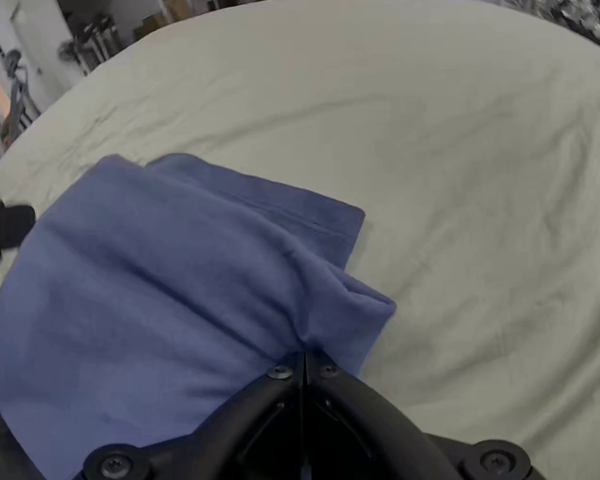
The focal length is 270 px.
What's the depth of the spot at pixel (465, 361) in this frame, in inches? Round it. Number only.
4
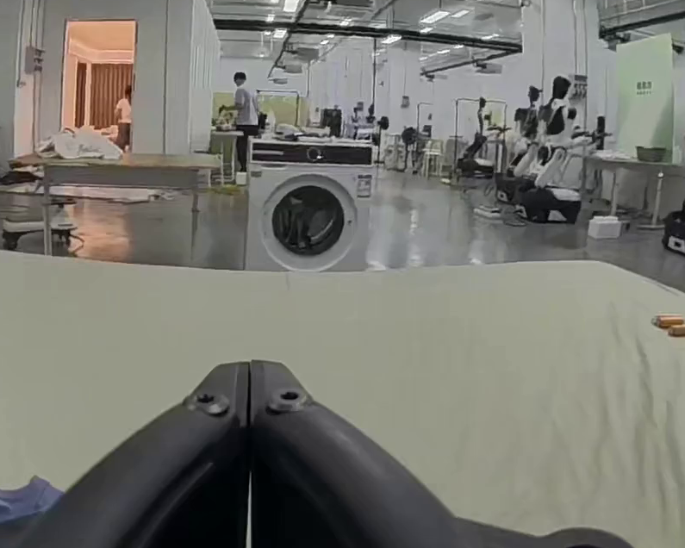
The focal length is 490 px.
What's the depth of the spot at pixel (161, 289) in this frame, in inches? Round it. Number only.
40
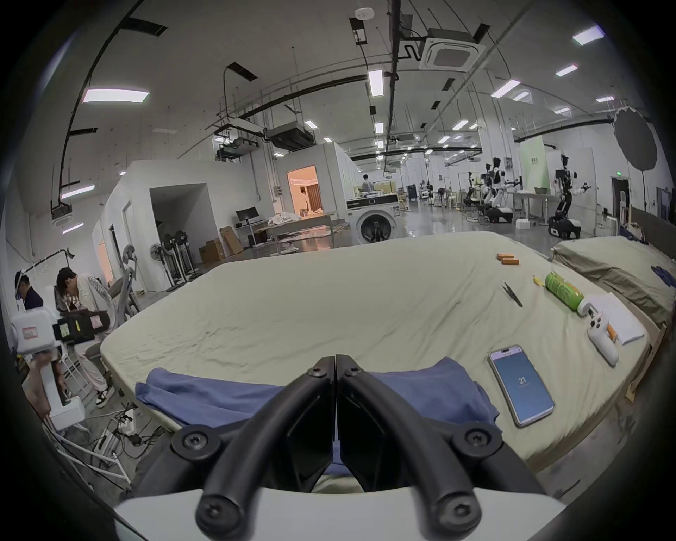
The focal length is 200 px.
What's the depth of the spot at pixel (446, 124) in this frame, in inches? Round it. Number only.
252
